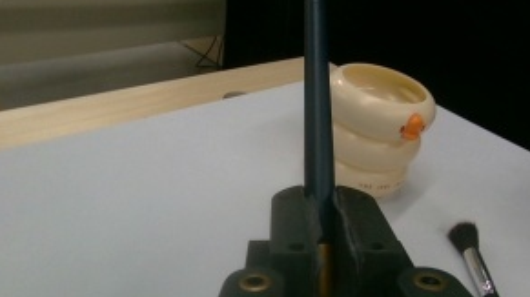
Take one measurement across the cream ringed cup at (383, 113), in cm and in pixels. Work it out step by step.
Actual size ≈ 12.5 cm
Edges: (383, 66), (383, 195)
Size in the image = 195 - 66 = 129 px
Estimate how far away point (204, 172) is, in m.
0.358
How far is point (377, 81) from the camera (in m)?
0.377
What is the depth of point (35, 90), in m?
1.514
